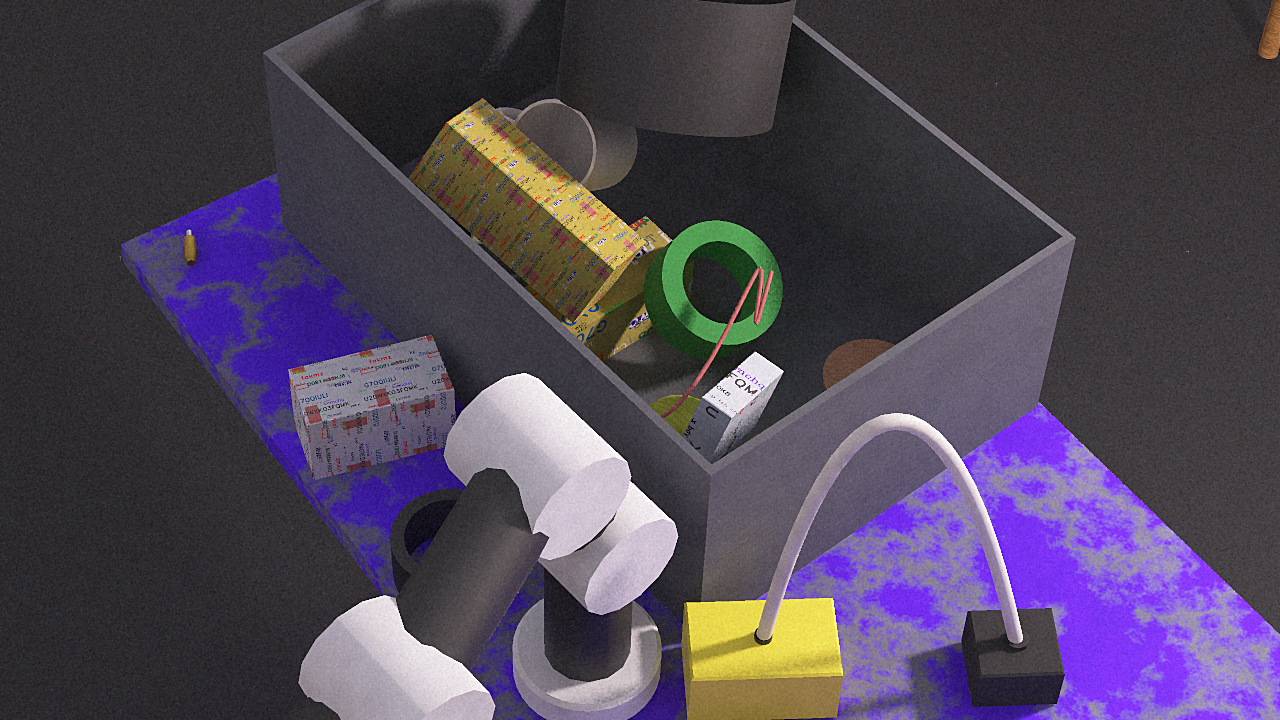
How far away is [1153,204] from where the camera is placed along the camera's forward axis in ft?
11.072

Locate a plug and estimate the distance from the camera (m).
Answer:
(190,248), 2.344 m

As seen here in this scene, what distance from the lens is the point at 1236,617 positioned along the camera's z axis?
6.956ft

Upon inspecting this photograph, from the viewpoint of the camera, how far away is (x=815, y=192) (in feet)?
7.771

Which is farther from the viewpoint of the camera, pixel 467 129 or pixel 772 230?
pixel 772 230

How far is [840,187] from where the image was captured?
233.0 cm

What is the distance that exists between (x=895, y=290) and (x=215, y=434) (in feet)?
3.494

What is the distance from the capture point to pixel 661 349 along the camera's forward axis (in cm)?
229.2

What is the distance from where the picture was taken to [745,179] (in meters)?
2.435

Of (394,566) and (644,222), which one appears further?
(644,222)

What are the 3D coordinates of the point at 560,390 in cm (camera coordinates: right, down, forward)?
(-6.5, 2.5, 206.6)

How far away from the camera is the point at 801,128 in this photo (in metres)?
2.333

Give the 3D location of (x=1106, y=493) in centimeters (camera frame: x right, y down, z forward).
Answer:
(40.6, 11.6, 220.2)

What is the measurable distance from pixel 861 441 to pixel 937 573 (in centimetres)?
33.5

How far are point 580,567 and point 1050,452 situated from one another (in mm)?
548

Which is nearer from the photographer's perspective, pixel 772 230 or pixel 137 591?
pixel 772 230

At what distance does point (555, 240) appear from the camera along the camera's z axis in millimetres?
2164

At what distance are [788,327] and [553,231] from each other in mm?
271
